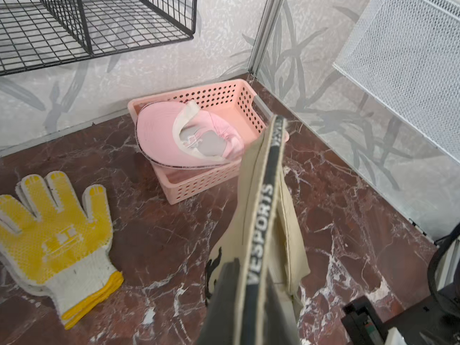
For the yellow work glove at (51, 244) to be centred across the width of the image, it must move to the right.
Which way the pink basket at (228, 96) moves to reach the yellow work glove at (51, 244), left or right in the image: left.
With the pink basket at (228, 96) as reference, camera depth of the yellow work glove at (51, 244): closer.
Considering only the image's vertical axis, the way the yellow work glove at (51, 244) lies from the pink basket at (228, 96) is down.
